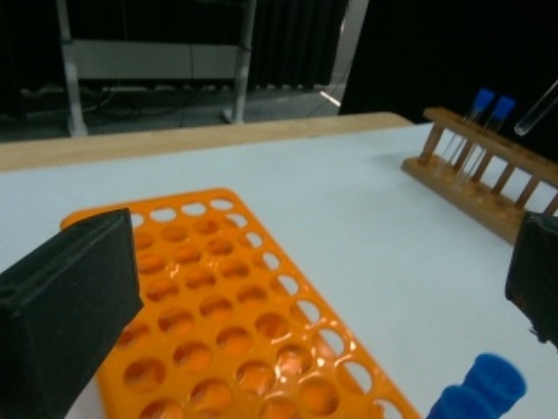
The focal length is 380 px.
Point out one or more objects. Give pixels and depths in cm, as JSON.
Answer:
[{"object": "orange rack", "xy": [222, 306], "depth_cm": 21.3}]

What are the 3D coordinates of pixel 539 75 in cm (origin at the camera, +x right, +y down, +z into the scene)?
(64.0, -32.8, 91.0)

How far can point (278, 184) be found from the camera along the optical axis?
41.8 centimetres

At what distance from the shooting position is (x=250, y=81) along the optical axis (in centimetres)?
243.5

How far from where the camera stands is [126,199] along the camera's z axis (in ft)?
1.15

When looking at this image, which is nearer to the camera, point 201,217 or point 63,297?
point 63,297

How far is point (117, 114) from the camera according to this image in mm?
1877

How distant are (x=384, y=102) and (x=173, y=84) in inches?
52.91

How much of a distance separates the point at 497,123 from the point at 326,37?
2.38 metres

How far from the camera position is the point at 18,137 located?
1573 millimetres

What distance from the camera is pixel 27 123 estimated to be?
1678 millimetres

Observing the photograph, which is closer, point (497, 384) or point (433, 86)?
point (497, 384)

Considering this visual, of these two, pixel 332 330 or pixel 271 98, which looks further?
pixel 271 98

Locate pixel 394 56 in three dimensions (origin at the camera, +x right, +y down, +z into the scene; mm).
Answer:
(411, -540, 1329)

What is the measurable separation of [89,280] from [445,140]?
25.20 inches

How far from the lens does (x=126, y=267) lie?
0.273 ft

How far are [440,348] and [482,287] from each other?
0.316 ft

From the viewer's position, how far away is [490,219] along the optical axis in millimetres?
416
